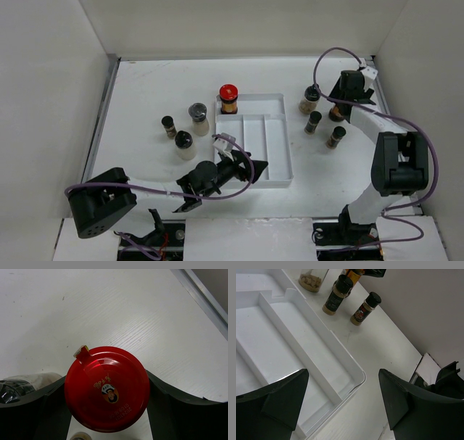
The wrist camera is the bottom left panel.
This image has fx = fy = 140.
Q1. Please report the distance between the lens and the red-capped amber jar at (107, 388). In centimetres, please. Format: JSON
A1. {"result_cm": 9.6}

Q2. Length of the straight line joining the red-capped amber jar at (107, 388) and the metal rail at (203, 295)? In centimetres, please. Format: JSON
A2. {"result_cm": 26.2}

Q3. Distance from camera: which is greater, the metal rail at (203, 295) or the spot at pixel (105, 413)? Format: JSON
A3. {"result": "metal rail at (203, 295)"}

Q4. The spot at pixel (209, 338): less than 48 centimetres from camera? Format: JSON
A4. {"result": true}

